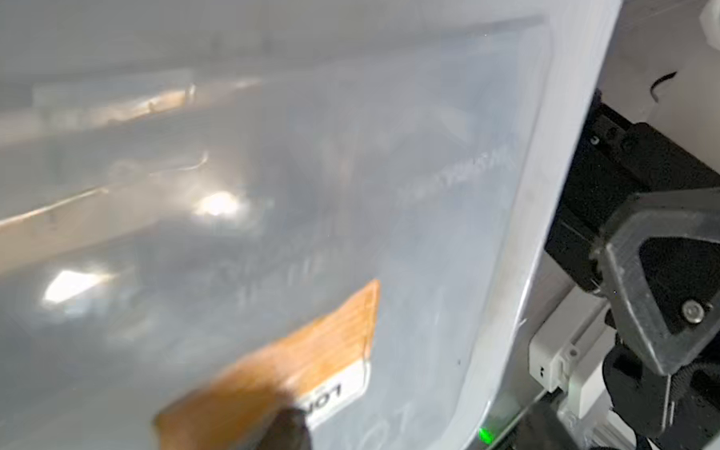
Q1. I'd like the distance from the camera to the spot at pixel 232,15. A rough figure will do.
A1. 61 mm

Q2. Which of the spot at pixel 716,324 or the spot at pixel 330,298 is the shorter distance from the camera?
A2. the spot at pixel 330,298

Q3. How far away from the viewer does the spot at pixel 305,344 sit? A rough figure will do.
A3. 106 mm

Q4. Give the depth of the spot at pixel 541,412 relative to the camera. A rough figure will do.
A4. 90 mm

